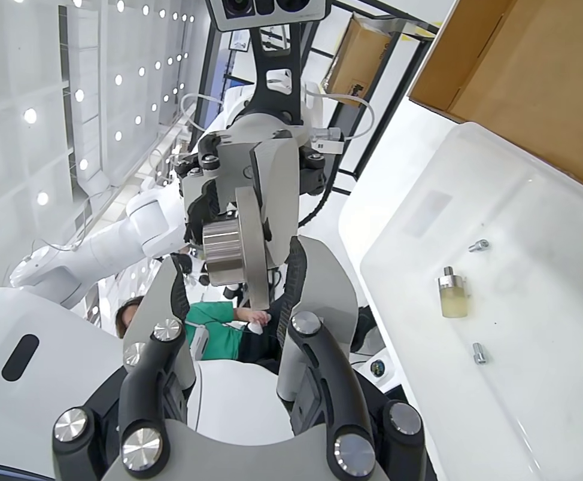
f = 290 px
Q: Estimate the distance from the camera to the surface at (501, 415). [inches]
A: 10.8 in.
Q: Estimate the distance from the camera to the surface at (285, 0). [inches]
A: 6.2 in.
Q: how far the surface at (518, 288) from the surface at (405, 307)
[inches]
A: 5.7 in.
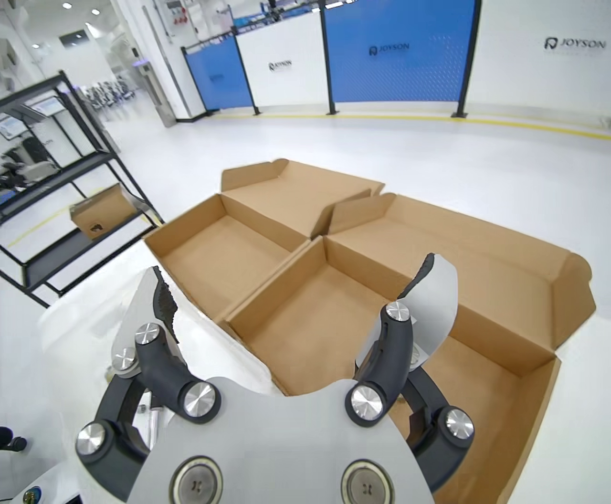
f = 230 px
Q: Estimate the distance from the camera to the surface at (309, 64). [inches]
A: 114.6 in.
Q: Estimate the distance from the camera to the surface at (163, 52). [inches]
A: 131.4 in.
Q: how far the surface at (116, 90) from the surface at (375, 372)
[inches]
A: 228.8 in.
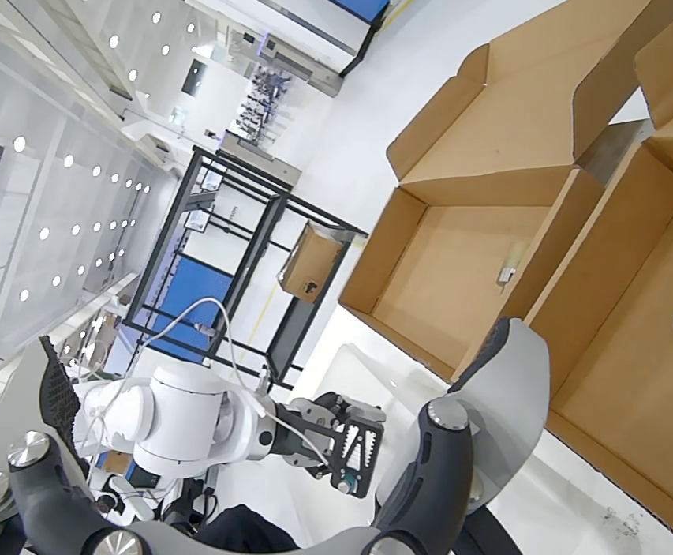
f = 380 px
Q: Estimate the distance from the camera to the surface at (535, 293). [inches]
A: 13.9 in.
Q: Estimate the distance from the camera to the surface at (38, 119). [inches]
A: 155.3 in.
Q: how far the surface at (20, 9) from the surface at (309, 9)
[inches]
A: 112.8 in.
